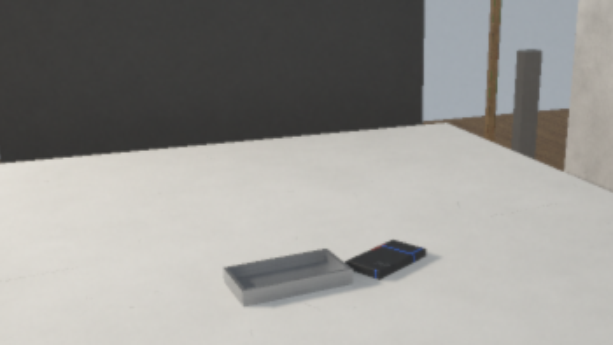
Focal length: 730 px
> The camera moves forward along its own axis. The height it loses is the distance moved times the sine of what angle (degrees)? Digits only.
16
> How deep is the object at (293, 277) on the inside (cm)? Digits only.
0.8
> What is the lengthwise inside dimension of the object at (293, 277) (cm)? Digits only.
6.9
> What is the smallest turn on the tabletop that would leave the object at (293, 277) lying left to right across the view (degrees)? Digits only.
22
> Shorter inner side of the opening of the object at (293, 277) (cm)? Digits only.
3.6
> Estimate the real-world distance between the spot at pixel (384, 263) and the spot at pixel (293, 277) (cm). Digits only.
6.1
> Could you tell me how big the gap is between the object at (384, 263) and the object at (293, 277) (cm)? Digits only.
0.6
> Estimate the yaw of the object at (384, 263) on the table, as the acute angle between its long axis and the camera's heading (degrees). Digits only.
44
